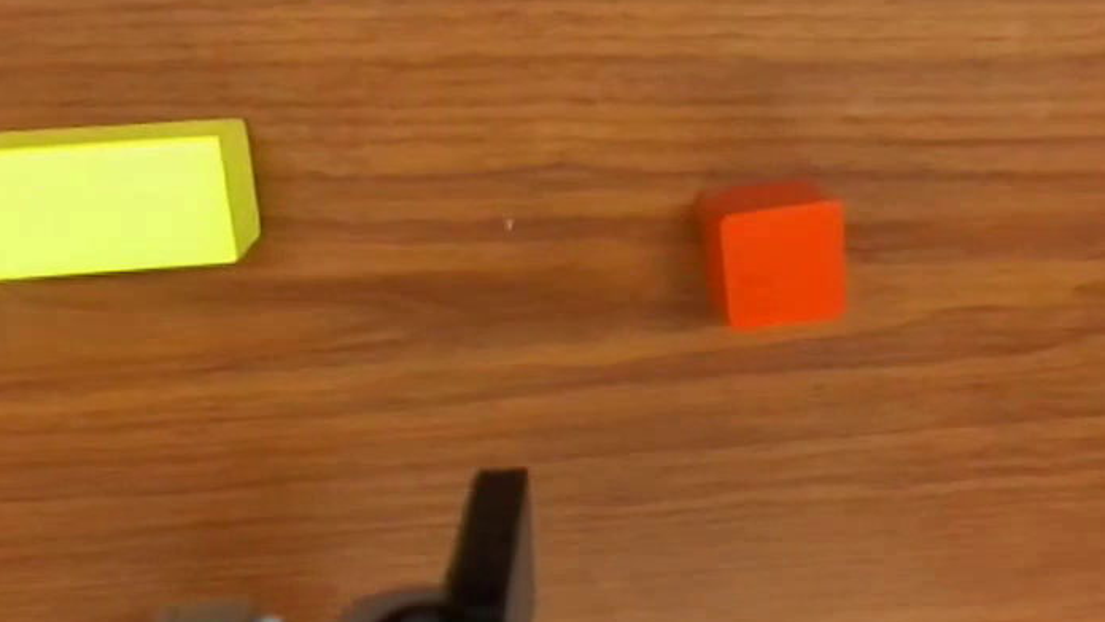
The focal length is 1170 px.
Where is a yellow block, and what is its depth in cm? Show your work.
Position in the image: (93, 199)
Opposite edges: (93, 127), (103, 270)
Apparent size = sqrt((103 - 93)^2 + (270 - 127)^2) = 143 px
Actual size: about 3.1 cm
Distance from the camera = focal length * actual size / apparent size = 1170 * 3.1 / 143 = 25.4 cm
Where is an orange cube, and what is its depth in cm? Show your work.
Position in the image: (771, 223)
Opposite edges: (708, 261), (842, 247)
Apparent size = sqrt((842 - 708)^2 + (261 - 247)^2) = 135 px
Actual size: about 3.2 cm
Distance from the camera = focal length * actual size / apparent size = 1170 * 3.2 / 135 = 27.7 cm
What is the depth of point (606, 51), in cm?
28.5
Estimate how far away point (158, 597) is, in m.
0.322
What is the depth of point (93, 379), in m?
0.298
